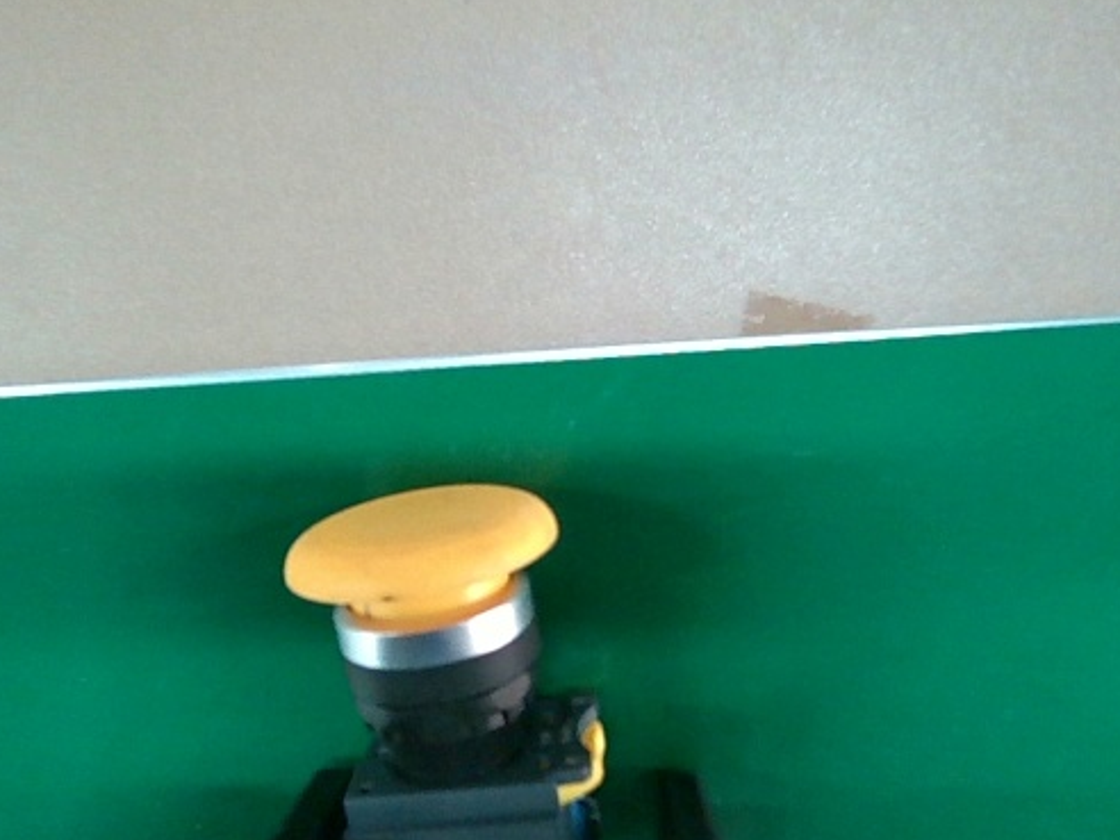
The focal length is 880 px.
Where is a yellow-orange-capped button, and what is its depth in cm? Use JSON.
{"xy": [417, 558], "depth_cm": 12.1}
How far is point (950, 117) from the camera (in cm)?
19.6
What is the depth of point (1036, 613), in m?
0.14
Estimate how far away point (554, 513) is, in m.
0.14
